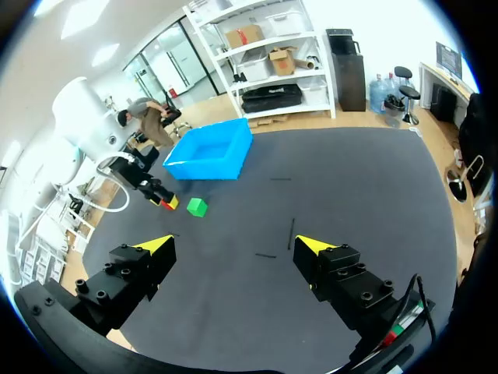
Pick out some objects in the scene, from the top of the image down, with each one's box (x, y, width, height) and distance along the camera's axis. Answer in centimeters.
1. cardboard box: [269, 47, 27, 29]; 117.4 cm
2. clear plastic storage box: [237, 48, 35, 34]; 129.1 cm
3. white metal shelf: [230, 68, 95, 24]; 124.4 cm
4. clear plastic storage box: [297, 77, 31, 28]; 137.7 cm
5. black bag: [242, 84, 60, 29]; 172.2 cm
6. white metal shelf: [244, 104, 87, 15]; 156.8 cm
7. blue plastic bin: [163, 118, 90, 62]; 50.1 cm
8. green cube: [187, 198, 21, 19]; 34.5 cm

